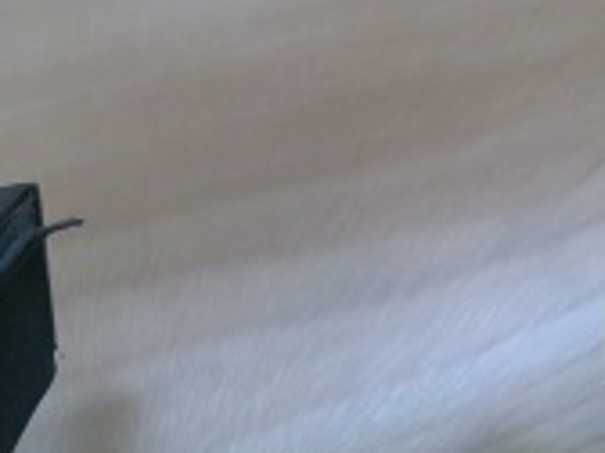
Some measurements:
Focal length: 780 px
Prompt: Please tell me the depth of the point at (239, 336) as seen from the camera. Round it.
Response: 12 centimetres

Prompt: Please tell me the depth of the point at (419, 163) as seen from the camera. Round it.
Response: 14 centimetres

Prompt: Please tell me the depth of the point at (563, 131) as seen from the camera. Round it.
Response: 15 centimetres

